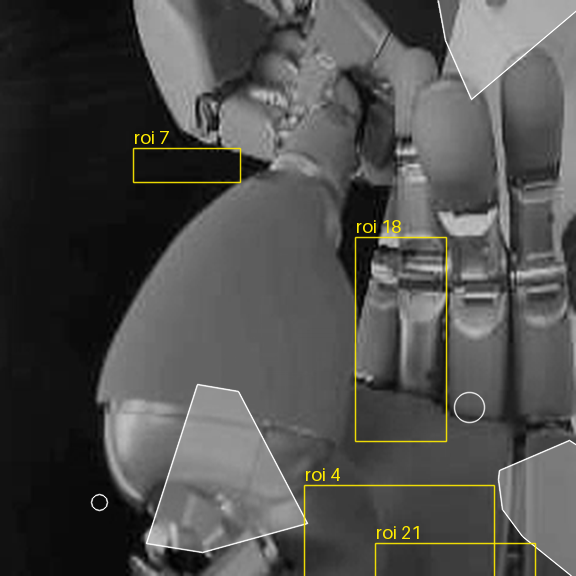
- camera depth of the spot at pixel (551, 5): 5.0 inches
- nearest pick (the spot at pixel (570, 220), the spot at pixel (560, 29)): the spot at pixel (560, 29)
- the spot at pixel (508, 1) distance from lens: 6.3 inches
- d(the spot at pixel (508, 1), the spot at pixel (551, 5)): 1.7 inches
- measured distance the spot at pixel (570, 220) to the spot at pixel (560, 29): 3.9 inches
